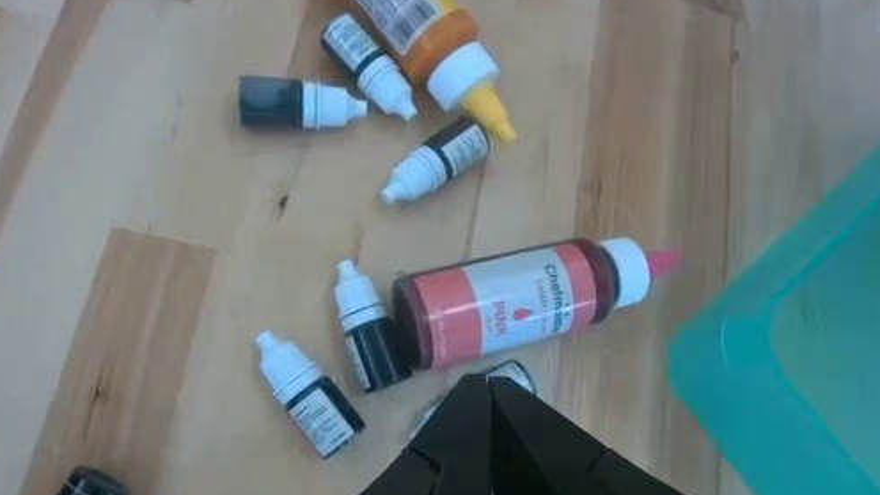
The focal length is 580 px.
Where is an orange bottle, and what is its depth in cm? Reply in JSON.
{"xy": [426, 29], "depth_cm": 22.3}
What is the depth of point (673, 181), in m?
0.27
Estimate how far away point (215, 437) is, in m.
0.20
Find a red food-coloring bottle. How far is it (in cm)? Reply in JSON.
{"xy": [483, 306], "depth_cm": 19.9}
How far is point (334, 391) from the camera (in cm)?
19.9
